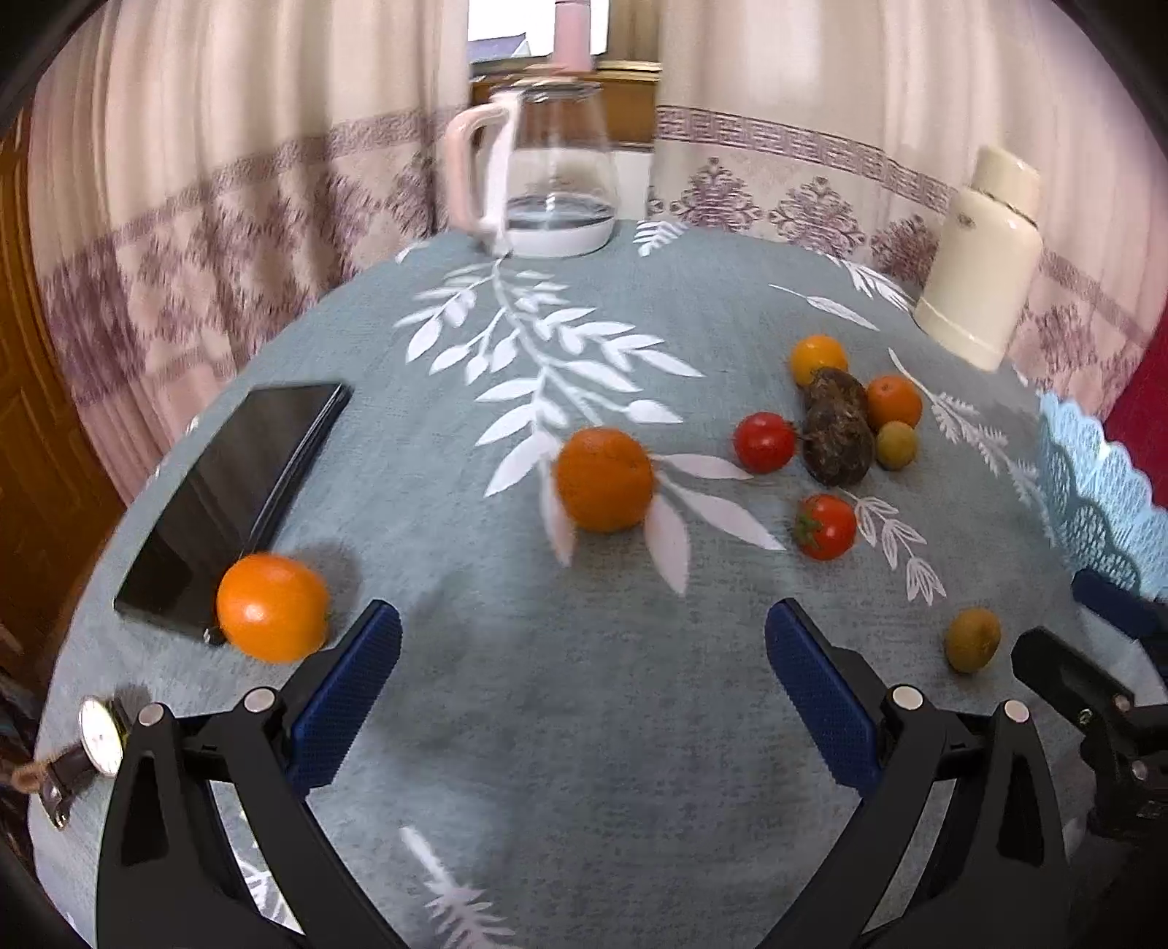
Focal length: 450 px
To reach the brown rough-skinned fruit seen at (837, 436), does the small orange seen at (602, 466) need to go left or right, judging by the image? right
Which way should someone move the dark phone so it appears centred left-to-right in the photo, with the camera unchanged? right
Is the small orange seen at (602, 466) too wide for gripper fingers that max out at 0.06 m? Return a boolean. false
